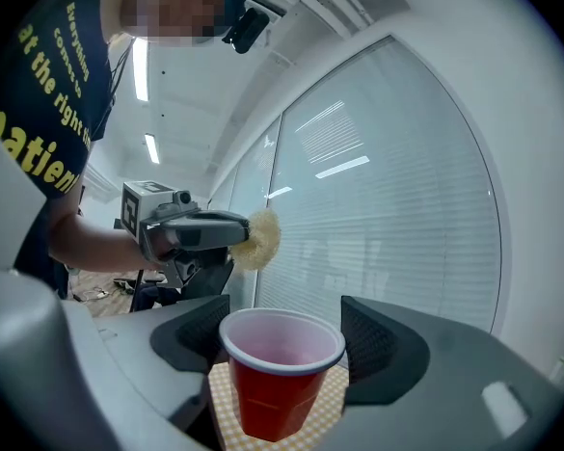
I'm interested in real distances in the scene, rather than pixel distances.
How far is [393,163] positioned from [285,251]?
2.084ft

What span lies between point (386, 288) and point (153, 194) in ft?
1.87

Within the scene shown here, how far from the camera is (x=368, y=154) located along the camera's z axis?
1.586 ft

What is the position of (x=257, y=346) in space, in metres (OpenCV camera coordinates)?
(-0.017, 0.081, 0.081)

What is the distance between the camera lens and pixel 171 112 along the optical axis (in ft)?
6.82

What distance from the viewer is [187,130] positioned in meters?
2.62

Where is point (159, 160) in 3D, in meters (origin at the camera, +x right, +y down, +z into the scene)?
(-3.444, -1.833, 3.237)

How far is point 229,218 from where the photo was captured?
18.1 cm

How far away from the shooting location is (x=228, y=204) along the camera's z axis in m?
2.02

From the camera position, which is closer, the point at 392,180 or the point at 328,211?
the point at 392,180

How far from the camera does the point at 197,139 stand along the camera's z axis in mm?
2911

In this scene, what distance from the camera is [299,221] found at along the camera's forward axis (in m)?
0.74

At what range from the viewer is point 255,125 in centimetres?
180.7

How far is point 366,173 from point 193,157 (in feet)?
14.66

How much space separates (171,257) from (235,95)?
117.11 inches

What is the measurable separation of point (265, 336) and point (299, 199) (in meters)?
0.73

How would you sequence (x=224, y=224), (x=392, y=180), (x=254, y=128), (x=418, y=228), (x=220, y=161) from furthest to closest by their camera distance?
(x=220, y=161) > (x=254, y=128) > (x=392, y=180) > (x=418, y=228) > (x=224, y=224)

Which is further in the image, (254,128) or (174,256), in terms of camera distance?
(254,128)

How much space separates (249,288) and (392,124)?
1.26m

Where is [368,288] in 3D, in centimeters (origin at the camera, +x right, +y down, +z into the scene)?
(28.0, 20.4, 40.6)

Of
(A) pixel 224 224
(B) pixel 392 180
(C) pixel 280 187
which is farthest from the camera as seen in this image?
(C) pixel 280 187

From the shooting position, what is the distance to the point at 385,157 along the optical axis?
0.43 metres

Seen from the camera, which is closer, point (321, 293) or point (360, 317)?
point (360, 317)
